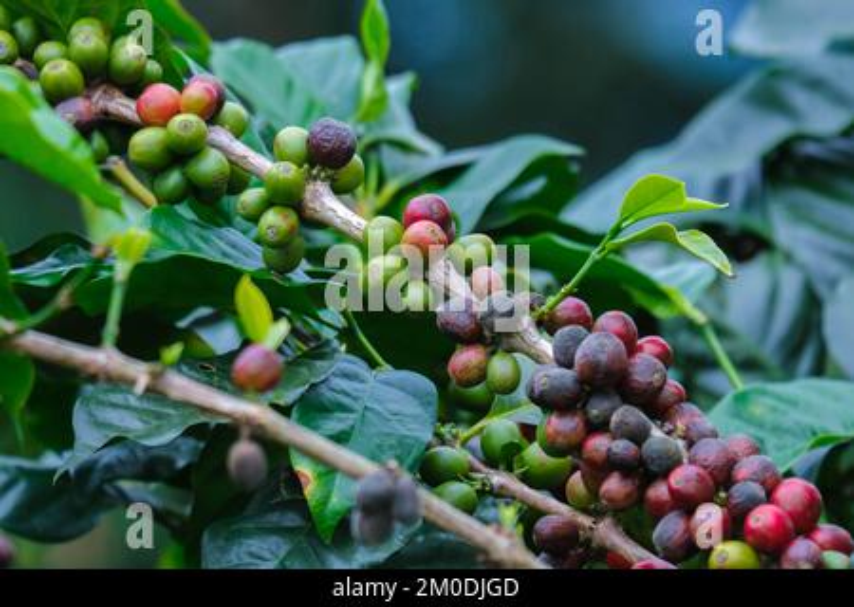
The cluster of coffee cherries at (x=291, y=186) to the coffee cherry at (x=555, y=387), how far? Report lengths in centimetres. A rough figure will do. Just the number.
11
Teleop here, how wide is the green leaf at (x=361, y=429) so I can set the jaws? Report lengths in centimetres. A rough figure will do. Just the number.
4
Quick question, how long is the cluster of coffee cherries at (x=291, y=186)? Report lengths in centimetres. A rough figure will do. Just the number.
5
